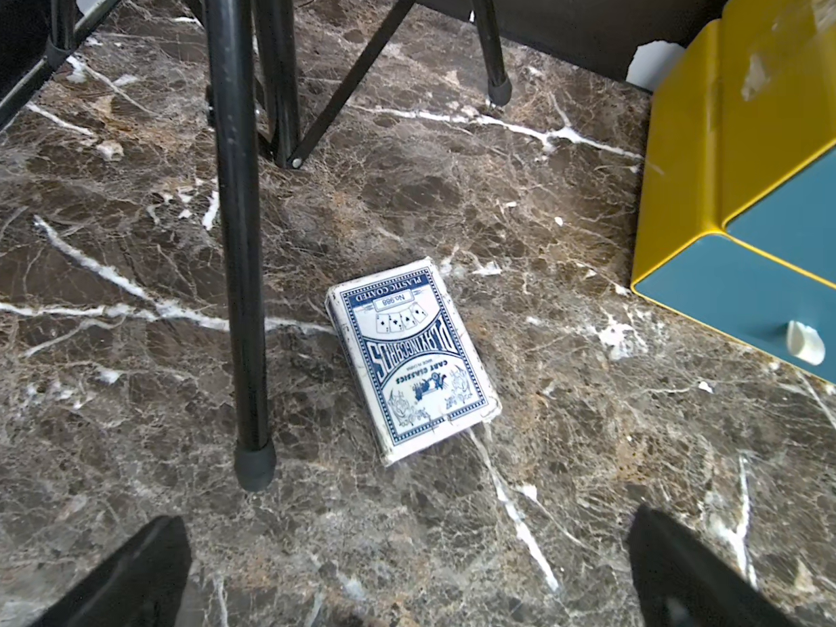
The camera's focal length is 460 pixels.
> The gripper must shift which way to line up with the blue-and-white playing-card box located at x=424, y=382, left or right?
right
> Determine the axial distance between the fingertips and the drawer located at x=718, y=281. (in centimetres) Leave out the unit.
18.0
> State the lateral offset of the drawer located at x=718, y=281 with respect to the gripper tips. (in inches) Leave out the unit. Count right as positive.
7.5
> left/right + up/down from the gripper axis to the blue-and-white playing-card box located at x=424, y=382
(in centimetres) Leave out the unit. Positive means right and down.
(1.2, 6.6)
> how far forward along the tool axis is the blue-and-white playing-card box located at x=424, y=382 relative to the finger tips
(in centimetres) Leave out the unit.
12.5
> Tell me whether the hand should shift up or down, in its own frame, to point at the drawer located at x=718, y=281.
down
